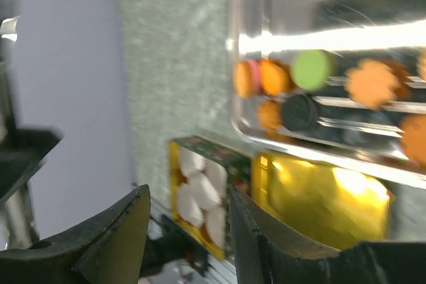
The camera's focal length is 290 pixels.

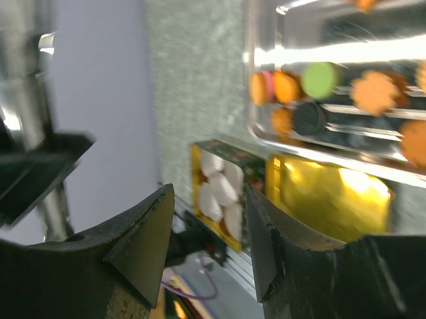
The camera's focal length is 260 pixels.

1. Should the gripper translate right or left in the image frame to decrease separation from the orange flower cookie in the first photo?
right
